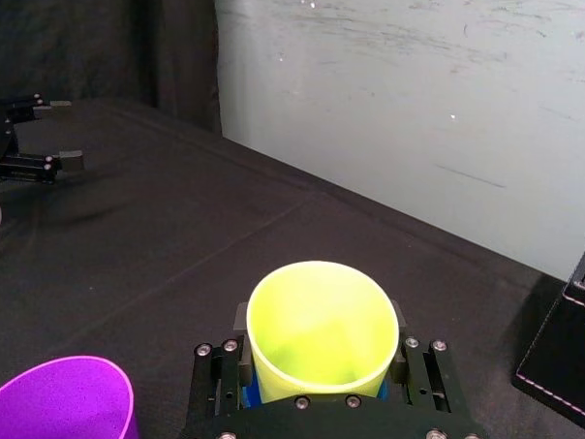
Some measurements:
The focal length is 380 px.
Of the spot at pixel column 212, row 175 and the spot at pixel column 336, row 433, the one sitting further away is the spot at pixel column 212, row 175.
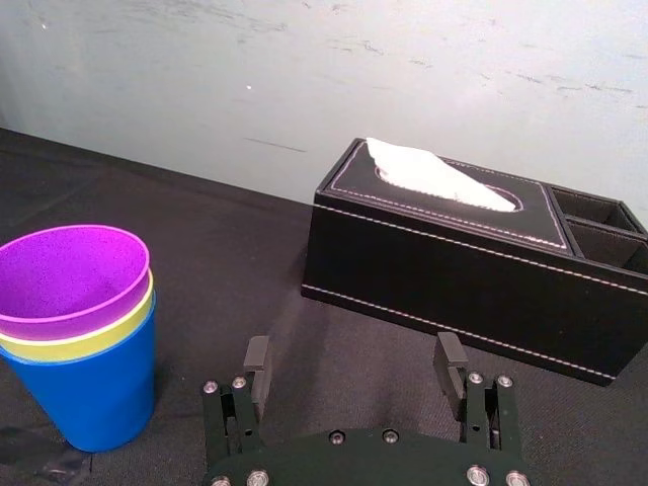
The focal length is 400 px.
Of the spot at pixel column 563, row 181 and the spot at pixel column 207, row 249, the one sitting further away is the spot at pixel column 563, row 181.
